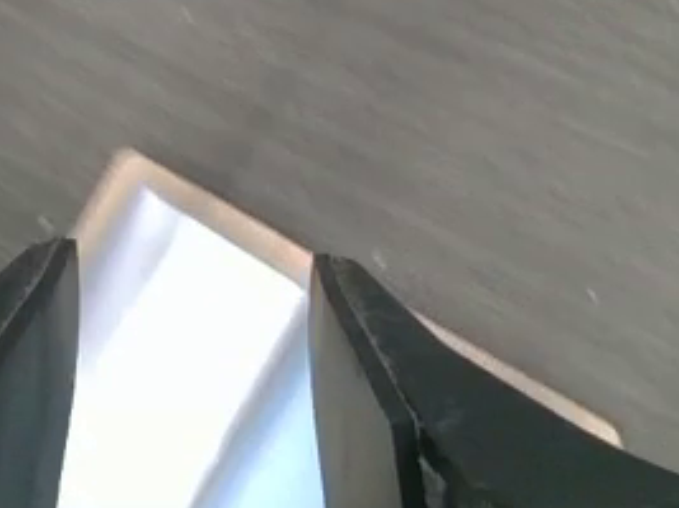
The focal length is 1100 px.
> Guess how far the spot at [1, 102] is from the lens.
34.3 cm
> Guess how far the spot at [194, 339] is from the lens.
30.6 cm
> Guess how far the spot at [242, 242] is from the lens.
31.4 cm
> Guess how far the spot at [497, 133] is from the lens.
30.6 cm
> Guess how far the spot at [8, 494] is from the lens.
10.0 cm
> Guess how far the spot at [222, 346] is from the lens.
30.4 cm
